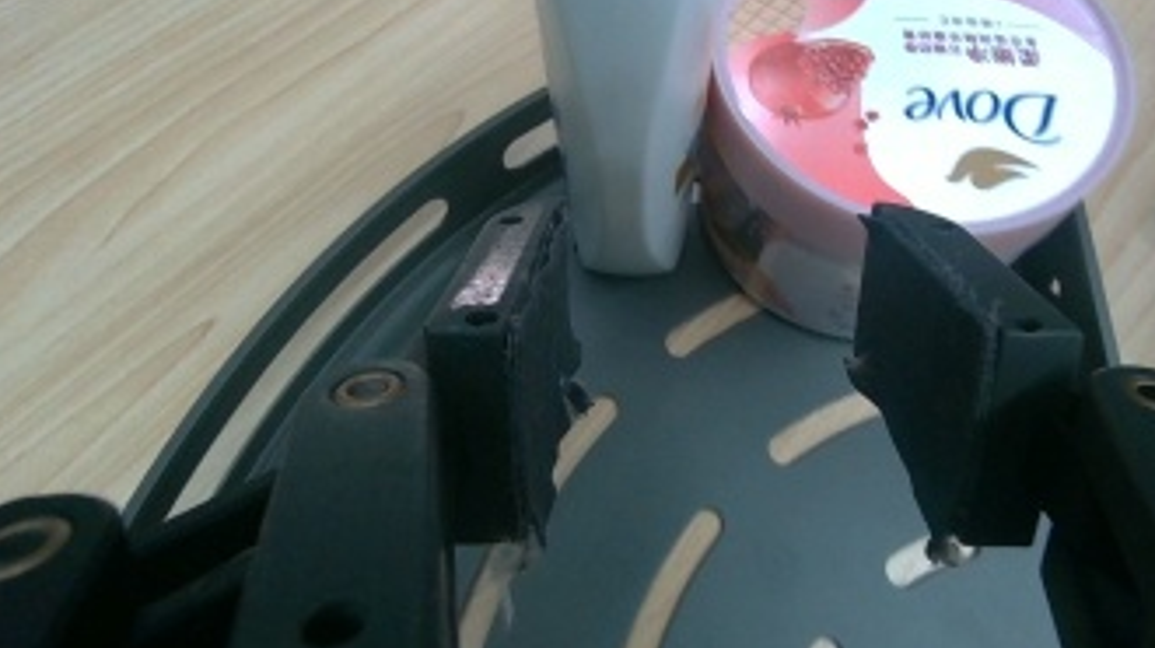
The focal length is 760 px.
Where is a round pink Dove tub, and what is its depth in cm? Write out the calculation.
Position in the image: (922, 71)
Opposite edges: (701, 185), (1094, 1)
Apparent span = √((1094 − 701)² + (185 − 1)²) = 434 px
True span ≈ 10.4 cm
Distance = focal length × true span ÷ apparent span = 760 × 10.4 ÷ 434 = 18.2 cm
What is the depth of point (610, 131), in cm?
13.7
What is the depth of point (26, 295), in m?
0.224
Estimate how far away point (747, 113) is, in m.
0.167
